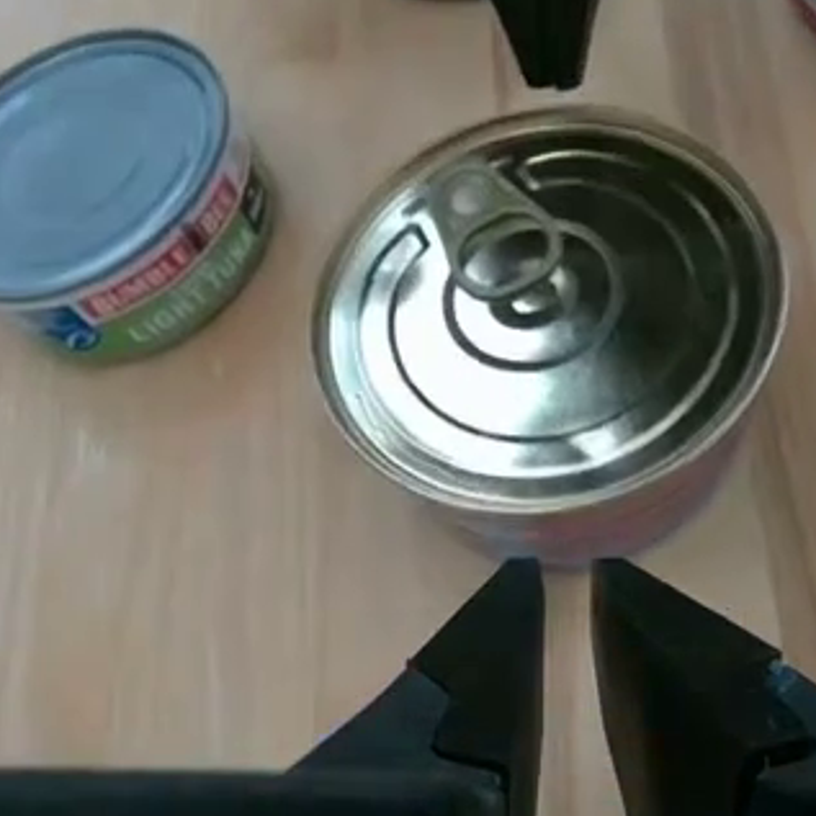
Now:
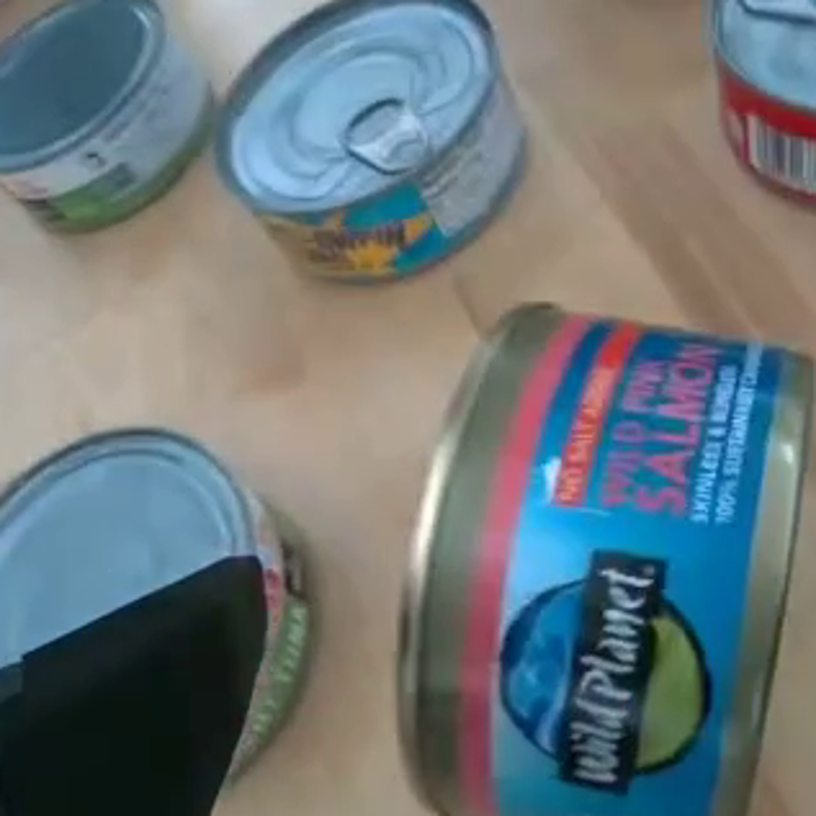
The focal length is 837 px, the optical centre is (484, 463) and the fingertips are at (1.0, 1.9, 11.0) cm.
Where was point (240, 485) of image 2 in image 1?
[233, 113]
